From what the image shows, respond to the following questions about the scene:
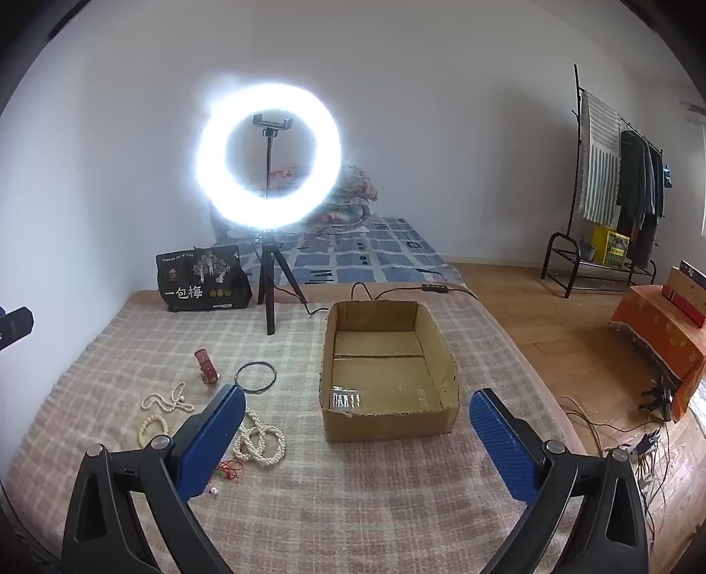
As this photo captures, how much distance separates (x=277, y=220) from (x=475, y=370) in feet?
1.447

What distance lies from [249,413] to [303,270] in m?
0.583

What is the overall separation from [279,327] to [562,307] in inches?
63.32

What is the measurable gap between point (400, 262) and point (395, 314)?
46.4 cm

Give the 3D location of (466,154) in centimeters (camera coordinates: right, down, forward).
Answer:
(73.0, -100.4, 147.8)

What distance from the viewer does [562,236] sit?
138.2cm

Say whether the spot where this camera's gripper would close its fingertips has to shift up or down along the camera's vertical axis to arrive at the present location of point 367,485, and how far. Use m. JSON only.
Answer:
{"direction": "down", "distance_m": 0.163}

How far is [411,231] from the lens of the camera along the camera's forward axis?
4.438 feet

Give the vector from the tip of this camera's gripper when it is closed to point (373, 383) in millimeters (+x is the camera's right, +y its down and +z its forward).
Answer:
(27, 78, 265)

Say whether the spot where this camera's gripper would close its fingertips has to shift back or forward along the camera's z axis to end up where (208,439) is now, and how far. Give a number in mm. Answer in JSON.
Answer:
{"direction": "back", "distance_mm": 58}

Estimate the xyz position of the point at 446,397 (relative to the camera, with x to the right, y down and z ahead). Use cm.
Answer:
(12.6, 12.5, 34.6)

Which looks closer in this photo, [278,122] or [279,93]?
[279,93]

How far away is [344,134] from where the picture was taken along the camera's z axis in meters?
1.413

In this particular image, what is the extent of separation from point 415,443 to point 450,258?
5.667ft

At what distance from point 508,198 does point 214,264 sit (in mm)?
1902

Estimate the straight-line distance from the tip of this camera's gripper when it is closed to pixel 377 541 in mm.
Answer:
209

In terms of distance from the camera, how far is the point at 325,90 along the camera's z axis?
1.260 metres

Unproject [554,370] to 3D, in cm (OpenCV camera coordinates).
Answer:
(79.8, 25.3, 85.5)

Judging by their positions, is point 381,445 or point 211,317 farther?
point 211,317

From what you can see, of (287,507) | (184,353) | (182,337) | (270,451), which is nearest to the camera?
(287,507)

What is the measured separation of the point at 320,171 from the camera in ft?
1.391

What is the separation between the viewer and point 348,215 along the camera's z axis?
1.221m

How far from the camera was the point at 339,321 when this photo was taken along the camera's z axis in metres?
0.513

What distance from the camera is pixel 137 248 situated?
24.56 inches

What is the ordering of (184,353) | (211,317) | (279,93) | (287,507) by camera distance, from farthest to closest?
(211,317)
(184,353)
(279,93)
(287,507)

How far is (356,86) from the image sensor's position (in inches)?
49.40

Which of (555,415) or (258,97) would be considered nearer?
(555,415)
